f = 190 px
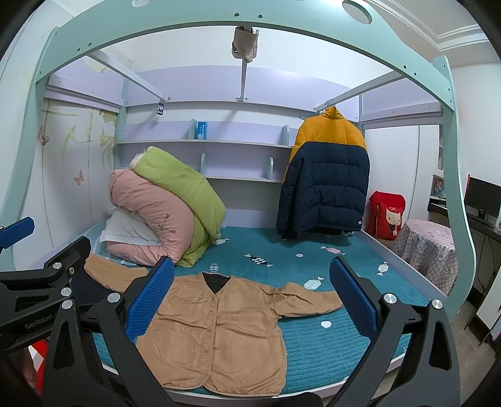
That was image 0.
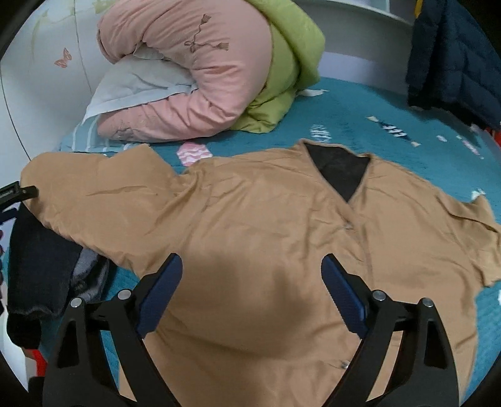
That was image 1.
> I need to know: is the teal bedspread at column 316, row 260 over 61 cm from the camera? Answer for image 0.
yep
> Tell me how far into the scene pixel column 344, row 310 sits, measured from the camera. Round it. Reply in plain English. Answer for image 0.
The distance from the camera to pixel column 344, row 310 is 63 cm.
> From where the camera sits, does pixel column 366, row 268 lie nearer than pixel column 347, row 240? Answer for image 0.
yep
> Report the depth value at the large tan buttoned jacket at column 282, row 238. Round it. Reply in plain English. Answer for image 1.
The distance between the lens and the large tan buttoned jacket at column 282, row 238 is 22 cm.
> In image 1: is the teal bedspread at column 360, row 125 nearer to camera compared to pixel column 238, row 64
nope
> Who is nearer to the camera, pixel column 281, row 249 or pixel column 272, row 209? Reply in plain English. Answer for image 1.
Measured from the camera, the closer of pixel column 281, row 249 and pixel column 272, row 209 is pixel column 281, row 249.
